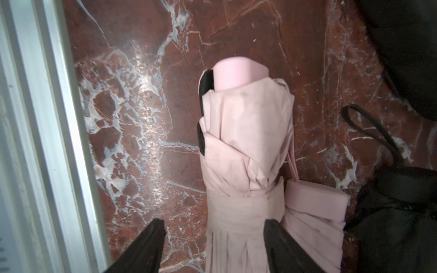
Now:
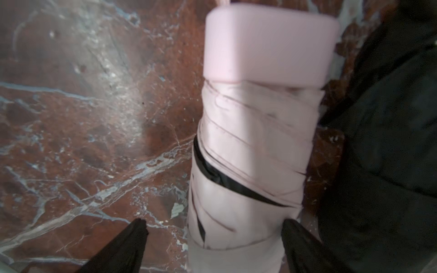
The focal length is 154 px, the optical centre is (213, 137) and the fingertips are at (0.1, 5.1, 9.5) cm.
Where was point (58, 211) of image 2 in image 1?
[175, 260]
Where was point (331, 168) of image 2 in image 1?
[353, 260]
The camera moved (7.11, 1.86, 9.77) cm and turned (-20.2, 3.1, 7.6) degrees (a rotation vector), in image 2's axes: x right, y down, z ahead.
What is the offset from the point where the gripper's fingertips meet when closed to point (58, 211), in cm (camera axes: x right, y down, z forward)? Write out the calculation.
Same point in image 1: (175, 260)
Lens distortion: small
Corrected for the turn = (175, 260) rotated by (20.2, -3.1, -7.6) degrees = (184, 193)
Parallax in x = 184 - 58 = 126 px
Pixels from centre = 184 - 213 = -29 px
Depth = (focal length * move right - pixels from centre * move ahead) / parallax = (154 * 7.11 - (-29) * 9.77) / 126 = (1094.94 - (-283.33)) / 126 = 1378.27 / 126 = 10.9 cm
Right of the camera ~ -11.1 cm
Down from the camera ~ 4.9 cm
From the fingertips = (right, down, depth) - fingertips = (-11.1, 4.9, 10.9) - (0.1, 5.1, 9.5) = (-11.2, -0.2, 1.4) cm
Would the fingertips close on that exact spot? no
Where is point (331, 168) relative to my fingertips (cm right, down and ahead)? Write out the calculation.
Same point in image 1: (353, 260)
Lens distortion: small
Corrected for the turn = (353, 260) rotated by (20.2, -3.1, -7.6) degrees = (327, 171)
Parallax in x = 327 - 331 = -4 px, too small to triangulate
Depth ~ 11.9 cm
Right of the camera ~ 9.2 cm
Down from the camera ~ 2.2 cm
From the fingertips = (right, down, depth) - fingertips = (9.2, 2.2, 11.9) - (0.1, 5.1, 9.5) = (9.1, -2.9, 2.4) cm
Would the fingertips close on that exact spot? no
